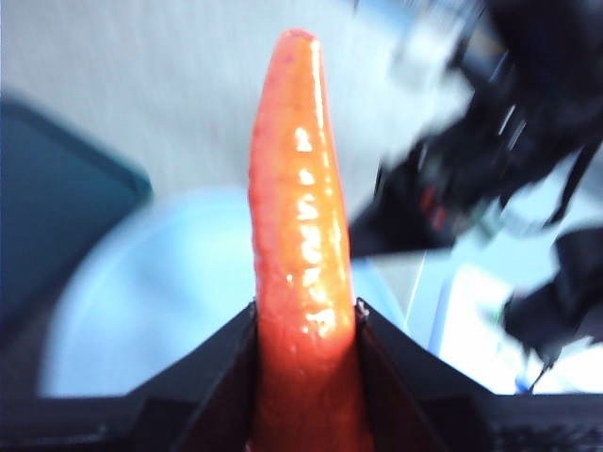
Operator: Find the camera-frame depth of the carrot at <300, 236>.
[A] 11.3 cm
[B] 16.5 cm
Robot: A
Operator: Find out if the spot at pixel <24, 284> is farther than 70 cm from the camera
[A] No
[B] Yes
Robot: A
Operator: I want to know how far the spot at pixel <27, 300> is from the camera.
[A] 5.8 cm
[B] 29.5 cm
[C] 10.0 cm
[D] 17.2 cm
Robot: B
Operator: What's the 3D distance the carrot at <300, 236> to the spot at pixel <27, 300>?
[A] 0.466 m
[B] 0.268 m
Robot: B
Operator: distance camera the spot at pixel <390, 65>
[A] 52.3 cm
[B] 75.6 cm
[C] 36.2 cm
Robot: B
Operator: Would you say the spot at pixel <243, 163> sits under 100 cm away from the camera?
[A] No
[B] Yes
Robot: B
